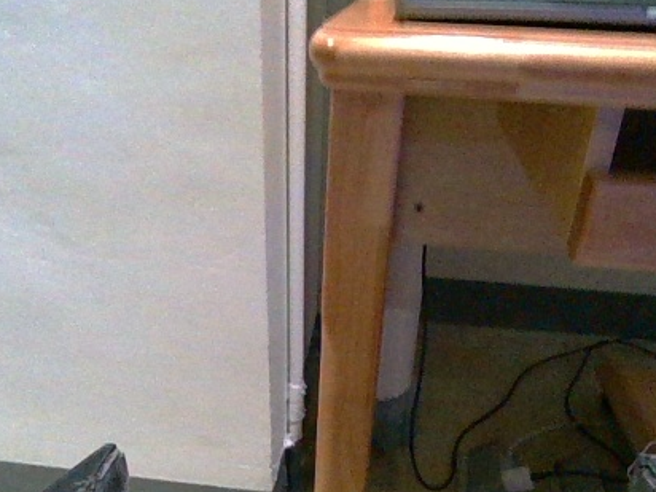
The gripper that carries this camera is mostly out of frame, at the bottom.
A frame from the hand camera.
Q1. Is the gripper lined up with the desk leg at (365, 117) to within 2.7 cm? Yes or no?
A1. yes

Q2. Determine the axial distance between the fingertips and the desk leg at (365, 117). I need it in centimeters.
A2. roughly 27 cm

